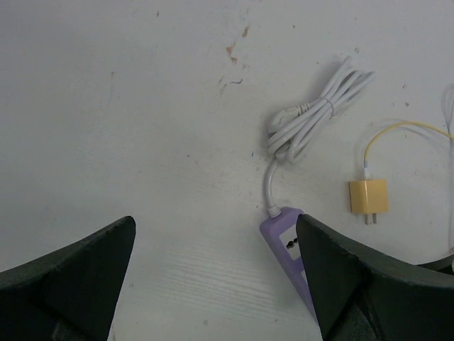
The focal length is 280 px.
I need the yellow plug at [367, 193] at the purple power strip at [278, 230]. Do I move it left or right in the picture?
left
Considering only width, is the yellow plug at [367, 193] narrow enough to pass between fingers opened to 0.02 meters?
No
